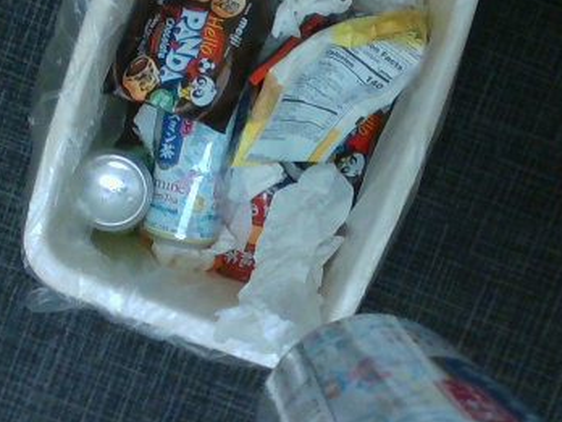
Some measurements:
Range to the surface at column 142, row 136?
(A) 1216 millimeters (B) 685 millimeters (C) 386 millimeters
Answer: B
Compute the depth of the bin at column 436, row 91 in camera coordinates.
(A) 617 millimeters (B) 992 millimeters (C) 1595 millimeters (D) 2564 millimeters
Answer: A
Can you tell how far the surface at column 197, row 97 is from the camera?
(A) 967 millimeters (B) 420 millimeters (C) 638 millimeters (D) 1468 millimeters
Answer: C
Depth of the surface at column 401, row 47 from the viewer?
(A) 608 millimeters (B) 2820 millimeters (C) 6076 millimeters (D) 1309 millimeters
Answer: A
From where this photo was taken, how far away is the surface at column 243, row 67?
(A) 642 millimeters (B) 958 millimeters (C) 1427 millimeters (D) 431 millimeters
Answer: A
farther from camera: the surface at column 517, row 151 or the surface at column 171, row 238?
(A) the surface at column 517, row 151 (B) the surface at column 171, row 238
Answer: A
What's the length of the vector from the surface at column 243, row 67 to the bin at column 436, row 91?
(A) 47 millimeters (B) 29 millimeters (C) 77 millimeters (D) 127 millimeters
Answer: D
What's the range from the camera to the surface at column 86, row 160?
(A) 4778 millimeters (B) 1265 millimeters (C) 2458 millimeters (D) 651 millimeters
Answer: D
